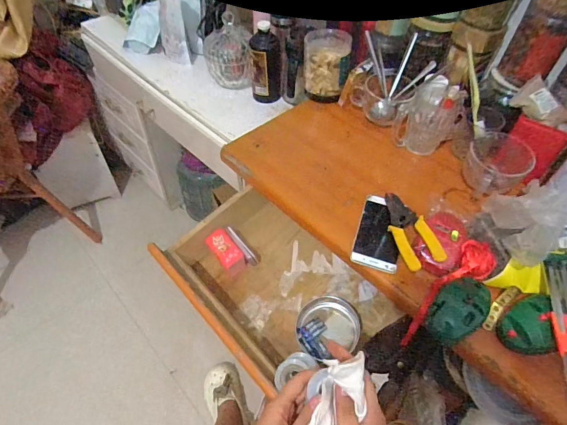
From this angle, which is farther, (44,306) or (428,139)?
(44,306)

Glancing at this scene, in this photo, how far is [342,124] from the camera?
0.772 meters

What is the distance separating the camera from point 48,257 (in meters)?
1.423

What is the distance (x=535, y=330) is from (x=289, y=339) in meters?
0.388

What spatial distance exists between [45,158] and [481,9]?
1.330 metres

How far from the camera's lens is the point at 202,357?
1.234m

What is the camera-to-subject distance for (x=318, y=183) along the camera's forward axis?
2.211ft

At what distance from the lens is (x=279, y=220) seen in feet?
2.678

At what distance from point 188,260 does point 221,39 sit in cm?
51.4

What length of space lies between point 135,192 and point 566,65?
1.509 metres

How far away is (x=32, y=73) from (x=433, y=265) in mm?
1275

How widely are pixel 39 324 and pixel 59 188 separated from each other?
1.609 ft

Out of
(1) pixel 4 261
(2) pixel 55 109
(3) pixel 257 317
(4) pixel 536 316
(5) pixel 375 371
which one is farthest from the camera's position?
(1) pixel 4 261

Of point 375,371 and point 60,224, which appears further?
point 60,224

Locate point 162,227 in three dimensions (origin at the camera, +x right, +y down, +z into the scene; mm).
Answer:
(-488, 60, 1503)

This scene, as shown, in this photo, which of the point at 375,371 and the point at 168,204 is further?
the point at 168,204

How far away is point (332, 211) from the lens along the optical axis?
63.8 cm

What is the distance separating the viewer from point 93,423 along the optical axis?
3.779 feet

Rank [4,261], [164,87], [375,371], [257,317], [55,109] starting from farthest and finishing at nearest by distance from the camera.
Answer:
[4,261] > [55,109] > [164,87] > [257,317] > [375,371]

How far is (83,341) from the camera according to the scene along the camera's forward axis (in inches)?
49.98

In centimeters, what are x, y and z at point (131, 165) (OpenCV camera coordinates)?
(-64.4, -20.0, 157.6)

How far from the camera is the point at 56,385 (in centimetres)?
119.9

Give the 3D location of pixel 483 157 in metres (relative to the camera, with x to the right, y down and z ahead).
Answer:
(0.356, -0.099, 0.663)
